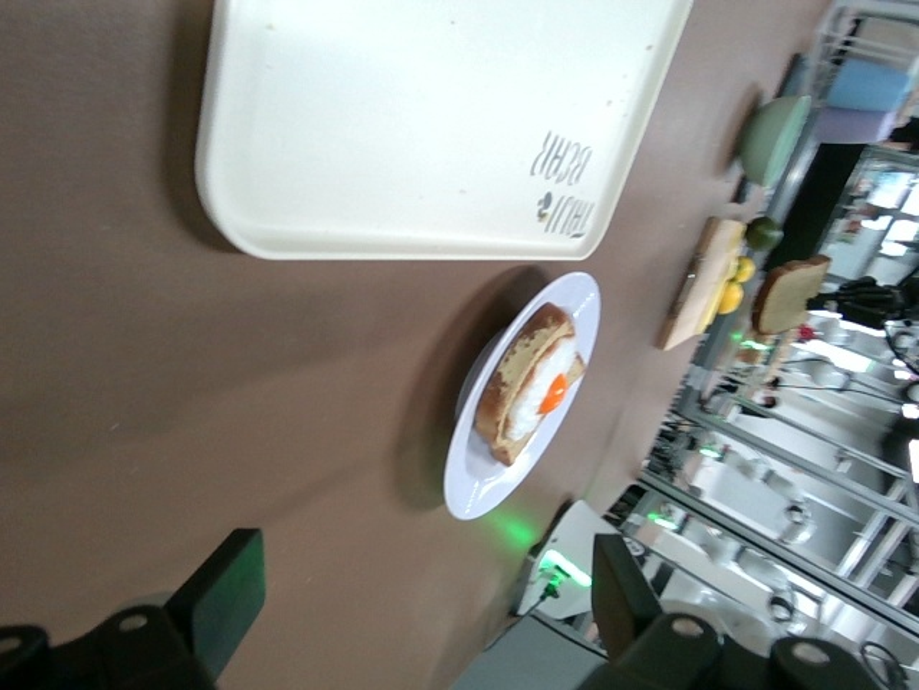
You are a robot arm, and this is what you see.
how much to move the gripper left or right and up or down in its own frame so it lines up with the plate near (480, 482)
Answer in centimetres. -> right by 2.3 centimetres; down by 7.0 centimetres
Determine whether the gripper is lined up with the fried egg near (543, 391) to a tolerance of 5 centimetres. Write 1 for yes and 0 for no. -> 0
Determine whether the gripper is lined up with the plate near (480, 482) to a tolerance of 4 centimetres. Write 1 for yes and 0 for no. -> 0
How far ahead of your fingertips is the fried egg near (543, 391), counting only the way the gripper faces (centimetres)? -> 24.1 centimetres
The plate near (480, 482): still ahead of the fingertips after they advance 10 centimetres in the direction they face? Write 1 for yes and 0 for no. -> 1
